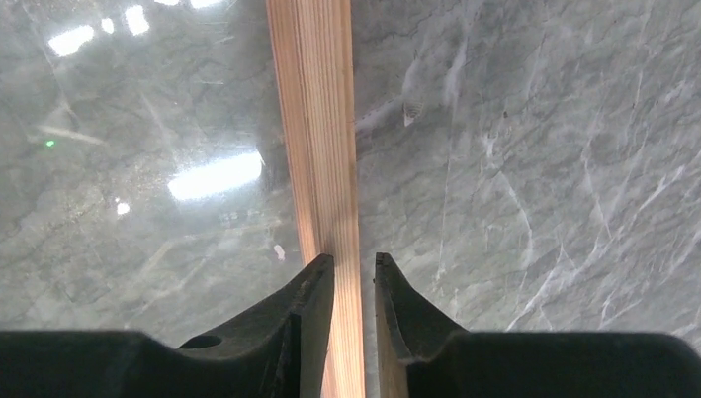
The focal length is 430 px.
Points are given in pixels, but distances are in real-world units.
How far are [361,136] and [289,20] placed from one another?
0.047m

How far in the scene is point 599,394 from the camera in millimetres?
29

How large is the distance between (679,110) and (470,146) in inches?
3.74

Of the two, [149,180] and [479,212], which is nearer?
[149,180]

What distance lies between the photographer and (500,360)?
3.1 centimetres

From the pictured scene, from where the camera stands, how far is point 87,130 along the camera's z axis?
0.129m

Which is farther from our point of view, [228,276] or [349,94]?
[228,276]

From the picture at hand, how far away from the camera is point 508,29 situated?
0.454ft

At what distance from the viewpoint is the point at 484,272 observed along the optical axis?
20.5 centimetres

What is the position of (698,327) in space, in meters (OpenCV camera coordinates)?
(0.247, 0.091, 0.291)

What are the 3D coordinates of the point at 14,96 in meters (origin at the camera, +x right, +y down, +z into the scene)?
(-0.092, -0.028, 0.120)

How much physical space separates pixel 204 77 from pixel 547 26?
0.365ft

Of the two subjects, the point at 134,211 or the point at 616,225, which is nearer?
the point at 134,211

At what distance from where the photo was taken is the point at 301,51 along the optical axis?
11.8cm

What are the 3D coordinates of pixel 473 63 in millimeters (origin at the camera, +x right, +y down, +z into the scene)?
(41, -45, 143)

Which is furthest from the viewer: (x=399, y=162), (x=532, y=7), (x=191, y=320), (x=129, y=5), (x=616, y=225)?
(x=616, y=225)

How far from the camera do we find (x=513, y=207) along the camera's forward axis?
184 millimetres

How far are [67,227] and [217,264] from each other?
0.167 feet

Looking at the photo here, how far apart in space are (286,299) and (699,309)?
12.22 inches

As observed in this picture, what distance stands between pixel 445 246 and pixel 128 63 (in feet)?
0.449

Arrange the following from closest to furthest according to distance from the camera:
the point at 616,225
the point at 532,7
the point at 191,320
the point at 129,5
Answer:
the point at 129,5 → the point at 532,7 → the point at 191,320 → the point at 616,225

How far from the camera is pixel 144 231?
153 mm

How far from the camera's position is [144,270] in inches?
6.39
